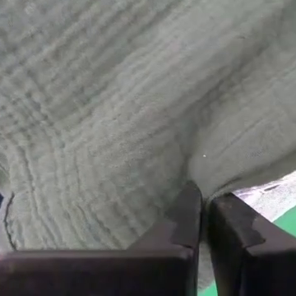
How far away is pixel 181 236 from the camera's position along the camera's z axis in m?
0.060

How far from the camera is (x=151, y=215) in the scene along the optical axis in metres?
0.115

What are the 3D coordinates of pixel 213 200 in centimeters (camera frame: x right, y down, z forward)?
(2.1, 1.7, 8.4)

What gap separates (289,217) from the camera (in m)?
0.214

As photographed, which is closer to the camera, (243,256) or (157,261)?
(157,261)

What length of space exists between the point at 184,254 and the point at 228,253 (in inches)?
1.49

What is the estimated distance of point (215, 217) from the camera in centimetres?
7.8

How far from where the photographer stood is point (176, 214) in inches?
2.83

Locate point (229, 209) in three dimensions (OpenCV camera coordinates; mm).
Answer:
(23, 18, 73)

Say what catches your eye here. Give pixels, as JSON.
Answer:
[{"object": "olive cloth", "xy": [195, 167]}]

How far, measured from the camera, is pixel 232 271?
6.4cm

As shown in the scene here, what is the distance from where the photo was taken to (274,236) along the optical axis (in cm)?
5.8

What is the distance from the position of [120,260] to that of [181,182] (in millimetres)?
81

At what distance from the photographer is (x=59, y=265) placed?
3.6 centimetres
